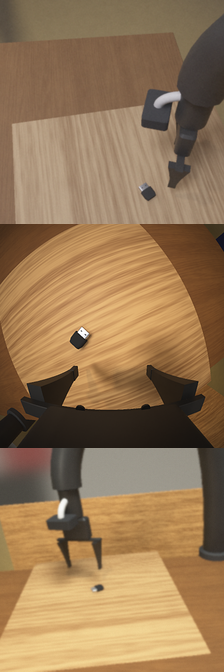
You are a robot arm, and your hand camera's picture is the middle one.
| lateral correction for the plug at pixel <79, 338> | Left 1.8 inches. |
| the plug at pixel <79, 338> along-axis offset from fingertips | 1.2 inches. |
